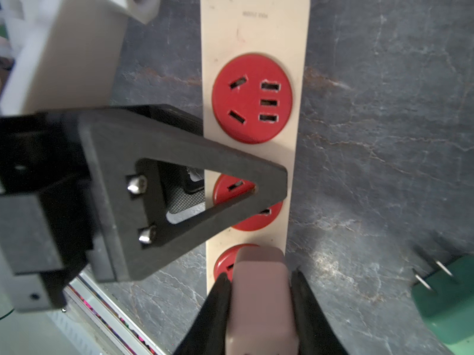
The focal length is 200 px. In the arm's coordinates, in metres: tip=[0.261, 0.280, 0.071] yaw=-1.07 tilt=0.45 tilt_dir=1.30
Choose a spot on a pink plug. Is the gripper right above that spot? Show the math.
Pink plug: pixel (261, 303)
Where the gripper would land: (284, 232)
Error right in the picture ≈ 0.009 m (measured parallel to the ground, though from here the point appears left of the landing spot)
Error up in the picture ≈ 0.010 m (measured parallel to the ground, though from here the point appears below the landing spot)
Picture right, in the arm's axes = (cos(yaw), sin(yaw)) = (cos(-1.07), sin(-1.07)) = (0.480, -0.877)
Picture up, in the arm's axes = (-sin(yaw), cos(yaw)) = (0.877, 0.480)
Move = error right × picture right + error up × picture up = 0.009 × (0.480, -0.877) + 0.010 × (0.877, 0.480) = (0.013, -0.003) m
Goal = tip + move = (0.261, 0.280) + (0.013, -0.003) = (0.274, 0.277) m
Distance to move = √(0.013² + (-0.003)²) = 0.013 m
Lined up (within 0.02 m)? 0.013 < 0.02, so yes
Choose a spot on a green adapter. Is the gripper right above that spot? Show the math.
Green adapter: pixel (470, 308)
Where the gripper would land: (284, 232)
Error right in the picture ≈ 0.098 m
Error up in the picture ≈ -0.011 m
Picture right, in the arm's axes = (cos(yaw), sin(yaw)) = (cos(-1.07), sin(-1.07)) = (0.480, -0.877)
Picture up, in the arm's axes = (-sin(yaw), cos(yaw)) = (0.877, 0.480)
Move = error right × picture right + error up × picture up = 0.098 × (0.480, -0.877) + (-0.011) × (0.877, 0.480) = (0.037, -0.091) m
Goal = tip + move = (0.261, 0.280) + (0.037, -0.091) = (0.298, 0.189) m
Distance to move = √(0.037² + (-0.091)²) = 0.098 m
Lined up (within 0.02 m)? 0.098 ≥ 0.02, so no
